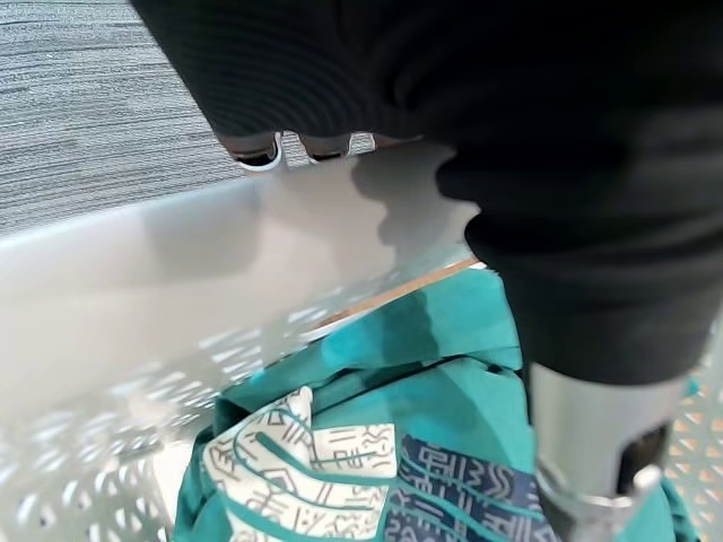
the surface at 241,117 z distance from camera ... 3.1 inches
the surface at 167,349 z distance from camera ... 2.6 inches
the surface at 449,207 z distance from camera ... 3.1 inches
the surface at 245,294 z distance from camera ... 2.7 inches
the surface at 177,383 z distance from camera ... 3.6 inches
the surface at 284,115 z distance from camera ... 3.0 inches
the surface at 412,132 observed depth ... 2.6 inches
